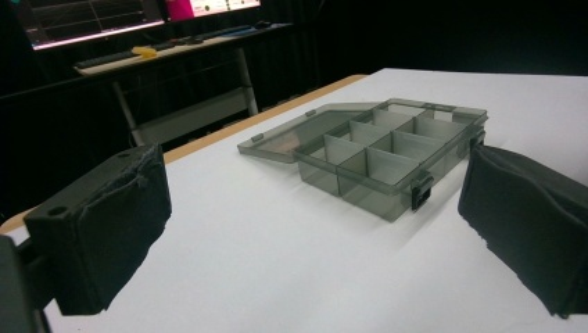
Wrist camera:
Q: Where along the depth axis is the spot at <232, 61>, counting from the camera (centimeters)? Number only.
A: 200.5
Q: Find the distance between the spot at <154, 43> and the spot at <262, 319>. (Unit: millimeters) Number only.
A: 1706
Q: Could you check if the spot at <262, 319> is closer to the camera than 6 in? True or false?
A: False.
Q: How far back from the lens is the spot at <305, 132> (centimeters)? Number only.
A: 47.4
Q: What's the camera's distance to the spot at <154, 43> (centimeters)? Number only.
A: 156.7
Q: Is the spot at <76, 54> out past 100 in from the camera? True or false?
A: False.
